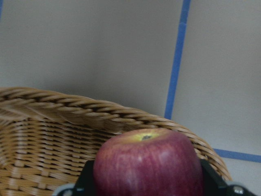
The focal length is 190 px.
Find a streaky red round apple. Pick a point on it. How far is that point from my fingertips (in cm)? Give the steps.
Where the fingertips would meet: at (145, 166), depth ≈ 16.0 cm
Streaky red round apple: at (147, 163), depth ≈ 13.0 cm
Ahead = object depth - fingertip depth = 13.0 - 16.0 = -3.0 cm
Right of the fingertips ≈ 0.0 cm
Down from the fingertips ≈ -1.3 cm
Distance = sqrt(ahead^2 + right^2 + down^2) = sqrt((-3.0)^2 + 0.0^2 + (-1.3)^2) = 3.3 cm
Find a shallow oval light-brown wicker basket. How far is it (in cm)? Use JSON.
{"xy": [45, 123], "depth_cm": 21.9}
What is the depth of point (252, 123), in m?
0.260
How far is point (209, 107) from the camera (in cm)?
25.5
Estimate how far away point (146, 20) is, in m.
0.247
